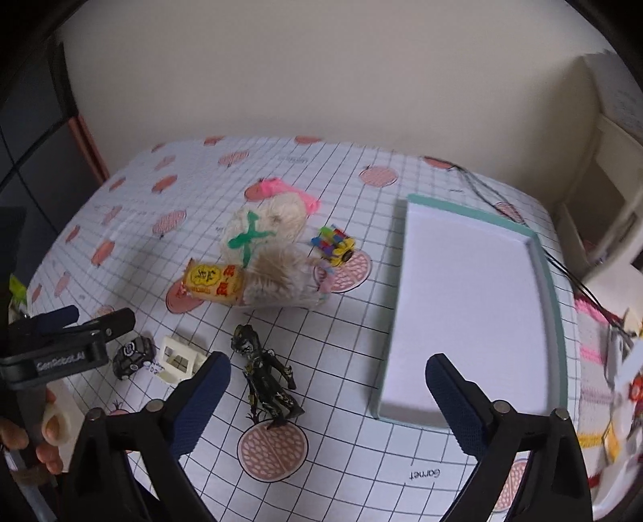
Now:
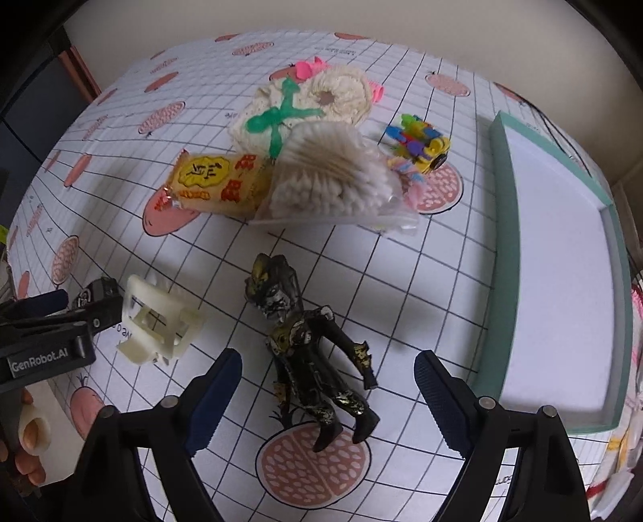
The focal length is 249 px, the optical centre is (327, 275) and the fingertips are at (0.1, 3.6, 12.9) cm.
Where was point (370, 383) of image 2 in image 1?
[291, 386]
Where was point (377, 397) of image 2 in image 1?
[308, 403]
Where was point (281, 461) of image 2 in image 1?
[253, 446]
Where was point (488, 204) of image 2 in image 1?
[391, 276]
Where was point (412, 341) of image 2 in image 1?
[329, 370]
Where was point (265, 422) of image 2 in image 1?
[243, 420]
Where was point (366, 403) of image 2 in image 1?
[294, 400]
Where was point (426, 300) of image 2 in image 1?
[338, 346]
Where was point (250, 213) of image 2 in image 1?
[234, 301]
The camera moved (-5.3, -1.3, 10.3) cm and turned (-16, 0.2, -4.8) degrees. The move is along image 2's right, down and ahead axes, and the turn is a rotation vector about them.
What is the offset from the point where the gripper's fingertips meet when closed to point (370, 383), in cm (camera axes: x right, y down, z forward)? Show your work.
In image 1: (291, 386)
Lens distortion: too large to triangulate
Depth by eye ≈ 11.3 cm
Right of the camera ≈ 2.1 cm
Down from the camera ≈ 5.3 cm
From the fingertips = (right, down, depth) − fingertips = (2.1, 5.3, 11.3) − (0.1, 3.6, 12.9) = (2.0, 1.7, -1.6) cm
Between the fingers? maybe
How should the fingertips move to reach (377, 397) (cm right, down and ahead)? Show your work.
In image 1: (308, 403)
Lens distortion: too large to triangulate
Depth by eye ≈ 12.4 cm
Right of the camera ≈ 2.7 cm
Down from the camera ≈ 6.7 cm
From the fingertips = (right, down, depth) − fingertips = (2.7, 6.7, 12.4) − (0.1, 3.6, 12.9) = (2.6, 3.1, -0.5) cm
Between the fingers? no
